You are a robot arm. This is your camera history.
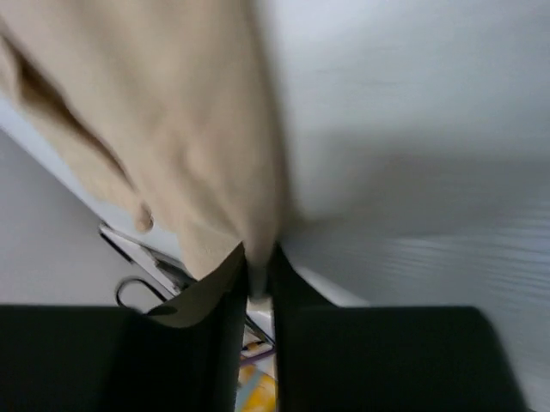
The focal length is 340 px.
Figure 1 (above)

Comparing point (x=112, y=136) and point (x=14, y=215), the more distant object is point (x=14, y=215).
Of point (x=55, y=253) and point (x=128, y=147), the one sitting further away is point (x=55, y=253).
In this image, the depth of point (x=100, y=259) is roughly 64 centimetres.
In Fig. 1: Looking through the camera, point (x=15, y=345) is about 3 centimetres away.
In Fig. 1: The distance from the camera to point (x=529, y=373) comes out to 10 centimetres.
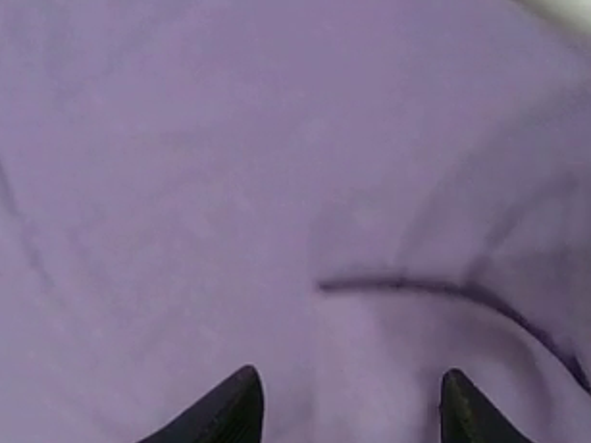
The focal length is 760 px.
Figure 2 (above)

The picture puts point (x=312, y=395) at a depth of 26 centimetres.
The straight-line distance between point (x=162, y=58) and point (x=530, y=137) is 11 centimetres.
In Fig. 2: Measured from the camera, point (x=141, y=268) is 28 centimetres away.
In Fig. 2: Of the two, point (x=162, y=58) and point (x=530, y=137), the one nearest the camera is point (x=530, y=137).
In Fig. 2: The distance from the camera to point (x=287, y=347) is 26 centimetres.
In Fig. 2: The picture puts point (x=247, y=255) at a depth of 25 centimetres.
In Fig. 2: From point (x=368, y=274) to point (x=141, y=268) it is 10 centimetres.
